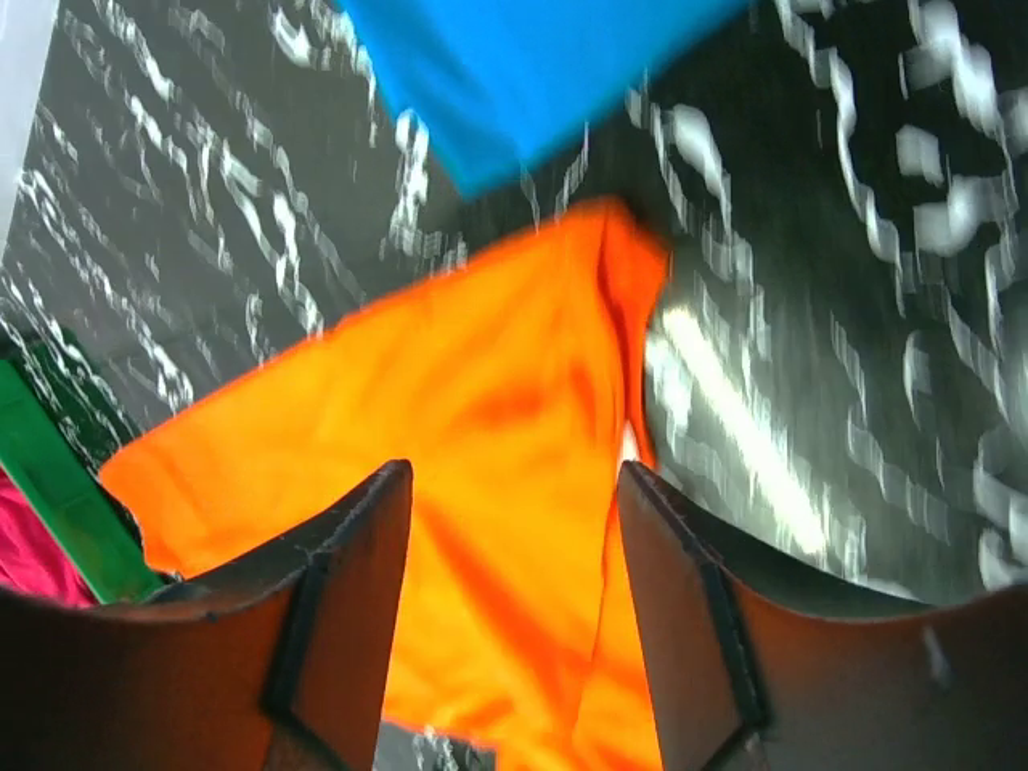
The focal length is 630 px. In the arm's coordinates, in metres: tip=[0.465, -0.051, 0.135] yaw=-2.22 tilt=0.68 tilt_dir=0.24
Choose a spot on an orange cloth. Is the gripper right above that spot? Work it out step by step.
Orange cloth: at (493, 373)
Where the gripper would land: (684, 323)
Offset right in the image ≈ -0.084 m
Offset up in the image ≈ -0.038 m
Image right, in the arm's axes = (cos(yaw), sin(yaw)) = (cos(-2.22), sin(-2.22)) = (-0.605, -0.797)
Image up, in the arm's axes = (-sin(yaw), cos(yaw)) = (0.797, -0.605)
Move = offset right × image right + offset up × image up = -0.084 × (-0.605, -0.797) + (-0.038) × (0.797, -0.605) = (0.021, 0.090) m
Target = tip + move = (0.465, -0.051) + (0.021, 0.090) = (0.486, 0.039) m
Length of the move = √(0.021² + 0.090²) = 0.092 m
Lined up (within 0.02 m)? 0.092 ≥ 0.02, so no
